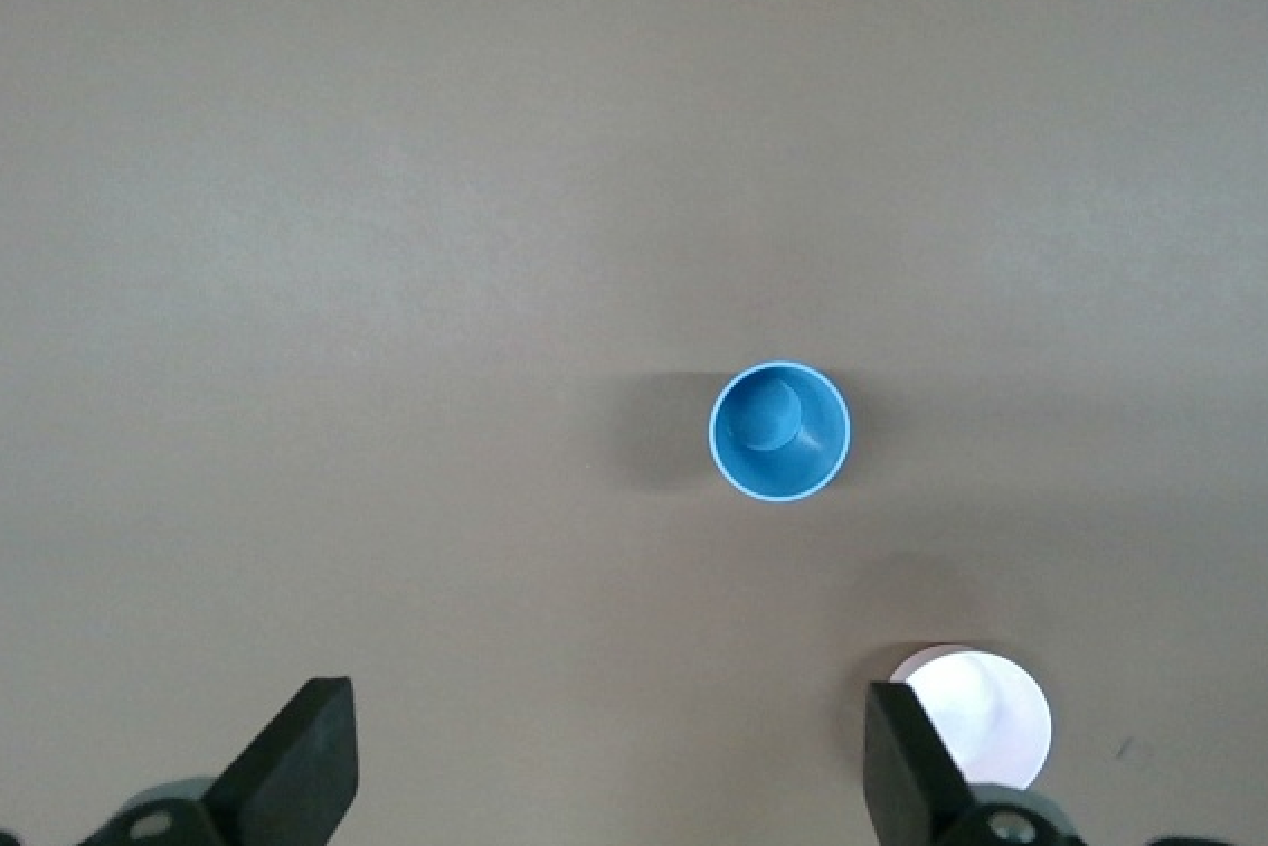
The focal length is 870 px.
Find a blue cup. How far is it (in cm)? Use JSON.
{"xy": [779, 430], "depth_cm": 62.0}
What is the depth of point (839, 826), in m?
0.652
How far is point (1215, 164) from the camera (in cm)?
60.9
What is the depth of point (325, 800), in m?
0.141
